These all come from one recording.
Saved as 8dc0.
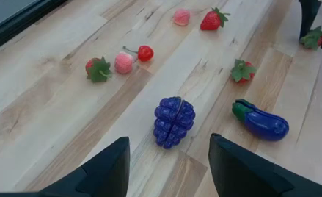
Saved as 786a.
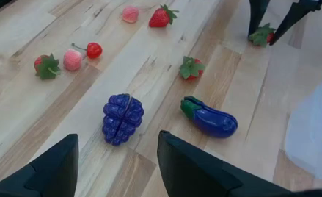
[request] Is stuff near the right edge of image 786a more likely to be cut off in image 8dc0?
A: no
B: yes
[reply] B
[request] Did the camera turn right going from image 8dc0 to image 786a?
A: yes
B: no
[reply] A
